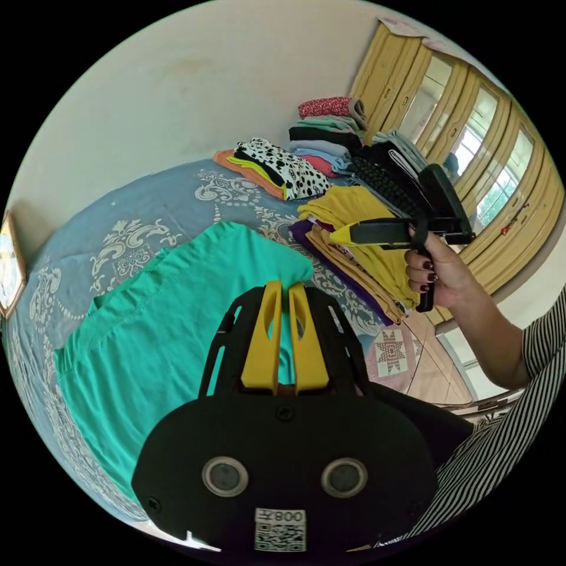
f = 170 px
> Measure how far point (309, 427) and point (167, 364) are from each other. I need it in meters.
Approx. 0.305 m.
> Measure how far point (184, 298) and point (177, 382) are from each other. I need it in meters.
Approx. 0.162 m.
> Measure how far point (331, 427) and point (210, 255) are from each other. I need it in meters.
Approx. 0.390 m.
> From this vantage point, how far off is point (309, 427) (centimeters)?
Approx. 4.2 cm.
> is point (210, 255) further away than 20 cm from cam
Yes.
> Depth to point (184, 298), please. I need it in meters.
Approx. 0.296 m.
